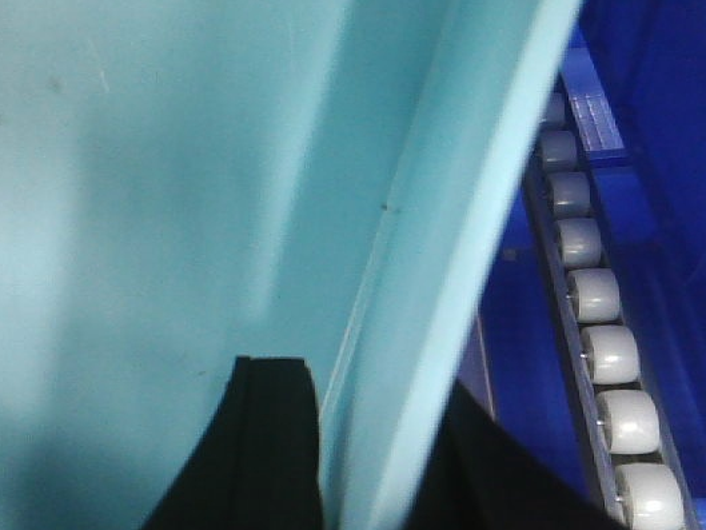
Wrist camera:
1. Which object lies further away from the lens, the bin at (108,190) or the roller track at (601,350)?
roller track
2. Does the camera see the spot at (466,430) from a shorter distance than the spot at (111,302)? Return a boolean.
true
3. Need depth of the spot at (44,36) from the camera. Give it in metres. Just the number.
0.167
